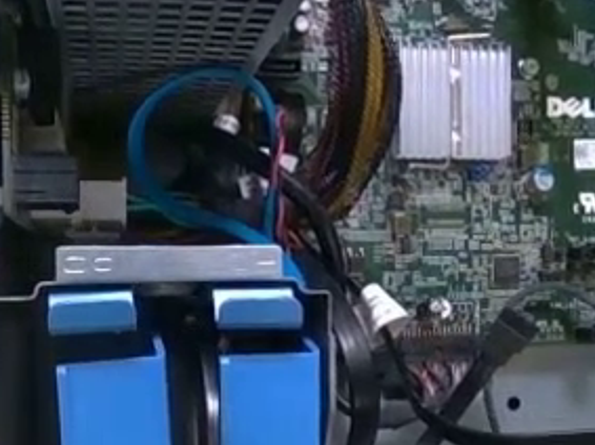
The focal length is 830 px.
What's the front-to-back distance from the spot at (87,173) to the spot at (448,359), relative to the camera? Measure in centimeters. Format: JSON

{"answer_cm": 8.2}

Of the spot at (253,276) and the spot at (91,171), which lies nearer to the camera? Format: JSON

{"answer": "spot at (253,276)"}

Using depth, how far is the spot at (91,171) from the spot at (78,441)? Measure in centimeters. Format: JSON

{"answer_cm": 9.9}

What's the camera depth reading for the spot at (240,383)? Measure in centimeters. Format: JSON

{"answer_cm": 16.0}

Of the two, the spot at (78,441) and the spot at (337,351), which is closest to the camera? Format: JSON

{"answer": "spot at (78,441)"}

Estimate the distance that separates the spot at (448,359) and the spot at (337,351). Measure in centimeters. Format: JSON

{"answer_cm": 11.7}

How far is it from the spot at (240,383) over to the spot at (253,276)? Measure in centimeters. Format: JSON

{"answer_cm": 2.1}

